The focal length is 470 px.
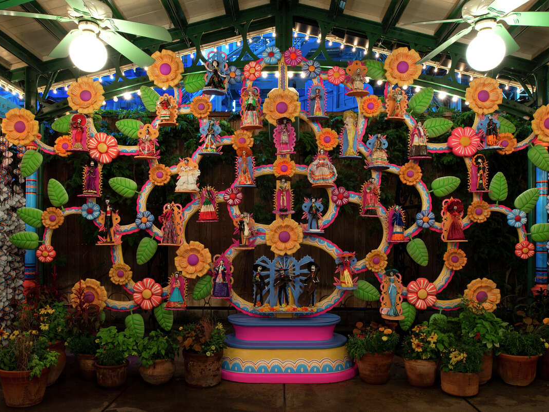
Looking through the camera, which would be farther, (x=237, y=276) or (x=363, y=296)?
(x=237, y=276)

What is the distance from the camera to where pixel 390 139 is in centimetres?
670

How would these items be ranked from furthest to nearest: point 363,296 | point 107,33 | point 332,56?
point 332,56 > point 363,296 > point 107,33

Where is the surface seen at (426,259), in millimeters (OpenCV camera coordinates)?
(1890, 661, 5809)

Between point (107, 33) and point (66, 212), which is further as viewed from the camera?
point (66, 212)

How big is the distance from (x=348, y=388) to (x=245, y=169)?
8.92ft

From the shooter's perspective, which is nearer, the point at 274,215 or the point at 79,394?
the point at 79,394

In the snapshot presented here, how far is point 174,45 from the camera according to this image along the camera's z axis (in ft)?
23.2

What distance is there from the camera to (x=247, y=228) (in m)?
5.62

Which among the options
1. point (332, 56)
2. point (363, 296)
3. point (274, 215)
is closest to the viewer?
point (363, 296)

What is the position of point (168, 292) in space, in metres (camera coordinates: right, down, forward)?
(-1.29, 1.06, 5.77)

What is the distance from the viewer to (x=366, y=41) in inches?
304

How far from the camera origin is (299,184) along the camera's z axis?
6647 millimetres

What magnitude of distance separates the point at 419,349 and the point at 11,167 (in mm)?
5636

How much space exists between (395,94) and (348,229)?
205cm

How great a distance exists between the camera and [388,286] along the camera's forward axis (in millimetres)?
5553

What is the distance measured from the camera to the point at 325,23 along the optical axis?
21.8 feet

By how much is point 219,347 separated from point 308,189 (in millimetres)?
2626

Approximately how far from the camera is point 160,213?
22.1 ft

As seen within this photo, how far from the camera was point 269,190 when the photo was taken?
22.0ft

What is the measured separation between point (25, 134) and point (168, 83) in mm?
1876

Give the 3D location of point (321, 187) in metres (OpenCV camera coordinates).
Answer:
(0.59, -0.23, 5.89)

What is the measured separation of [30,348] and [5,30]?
3.69m
